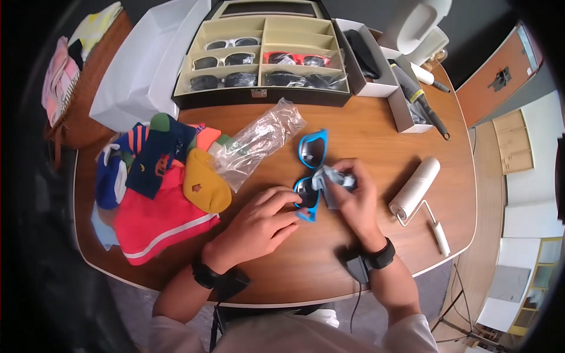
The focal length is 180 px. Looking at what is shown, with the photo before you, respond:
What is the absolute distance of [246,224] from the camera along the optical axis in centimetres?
24.2

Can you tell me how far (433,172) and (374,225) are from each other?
19.8cm

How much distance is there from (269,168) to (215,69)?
22.5 cm

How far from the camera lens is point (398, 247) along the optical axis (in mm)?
318

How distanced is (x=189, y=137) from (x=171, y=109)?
0.274ft

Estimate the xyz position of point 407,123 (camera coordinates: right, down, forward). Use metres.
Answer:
(0.245, -0.120, 0.319)

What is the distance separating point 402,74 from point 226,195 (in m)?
0.468

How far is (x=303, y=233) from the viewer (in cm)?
31.0

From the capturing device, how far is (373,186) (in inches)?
10.11

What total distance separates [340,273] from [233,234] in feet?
0.702

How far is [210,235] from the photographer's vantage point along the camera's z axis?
29.4cm

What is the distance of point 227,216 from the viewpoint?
0.955ft

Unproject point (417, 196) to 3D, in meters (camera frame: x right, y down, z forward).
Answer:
(0.245, 0.034, 0.295)

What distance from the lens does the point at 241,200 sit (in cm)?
30.1

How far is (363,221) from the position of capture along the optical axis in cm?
25.8

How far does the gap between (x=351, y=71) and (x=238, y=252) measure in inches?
16.10

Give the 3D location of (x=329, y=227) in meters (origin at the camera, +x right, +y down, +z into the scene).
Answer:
(0.066, 0.086, 0.315)

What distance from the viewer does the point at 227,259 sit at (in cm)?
23.3
